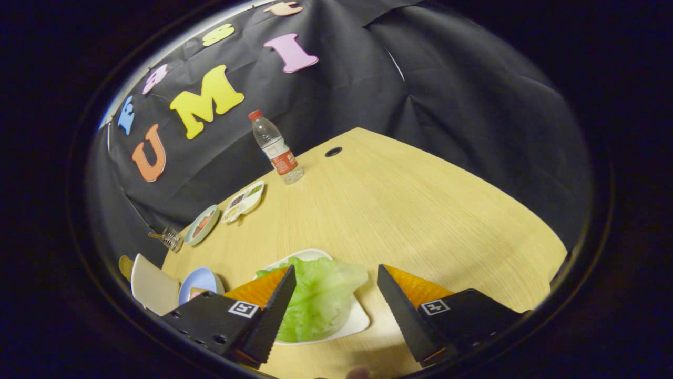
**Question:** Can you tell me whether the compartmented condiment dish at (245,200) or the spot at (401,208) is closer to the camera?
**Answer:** spot at (401,208)

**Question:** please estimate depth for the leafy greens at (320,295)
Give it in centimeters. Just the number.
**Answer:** 14.1

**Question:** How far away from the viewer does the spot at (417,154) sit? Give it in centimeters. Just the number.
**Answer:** 32.1

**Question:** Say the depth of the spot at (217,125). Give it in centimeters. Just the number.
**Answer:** 55.0

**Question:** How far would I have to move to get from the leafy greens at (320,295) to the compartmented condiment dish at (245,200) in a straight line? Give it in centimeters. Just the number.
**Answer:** 42.2

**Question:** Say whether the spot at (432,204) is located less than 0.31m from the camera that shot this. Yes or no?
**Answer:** Yes.

